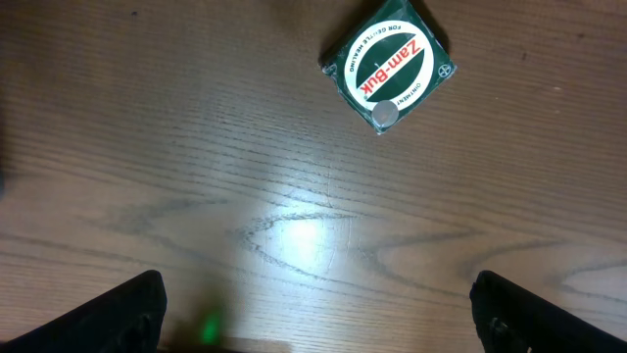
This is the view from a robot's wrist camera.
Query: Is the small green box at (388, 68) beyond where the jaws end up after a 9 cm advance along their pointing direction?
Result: yep
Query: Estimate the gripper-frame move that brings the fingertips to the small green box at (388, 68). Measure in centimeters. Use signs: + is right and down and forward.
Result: (+4.5, -4.6, +13.6)
